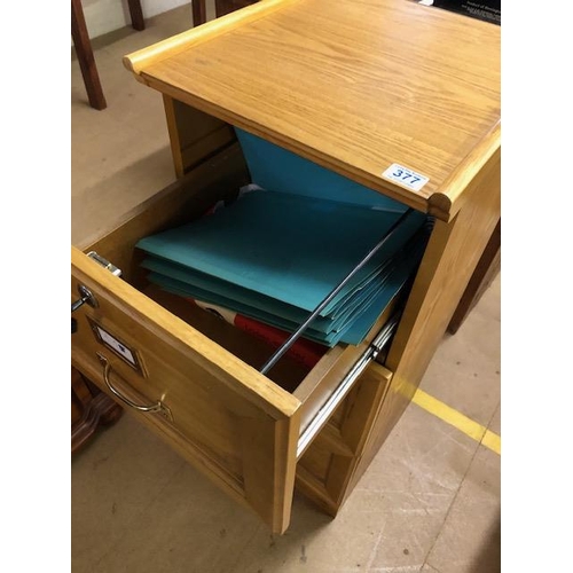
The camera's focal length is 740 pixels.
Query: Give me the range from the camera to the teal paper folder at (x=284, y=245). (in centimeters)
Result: 97.2 cm.
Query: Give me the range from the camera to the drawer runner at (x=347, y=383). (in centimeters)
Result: 89.8 cm.
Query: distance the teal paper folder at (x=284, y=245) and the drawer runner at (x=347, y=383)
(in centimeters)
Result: 20.2 cm.
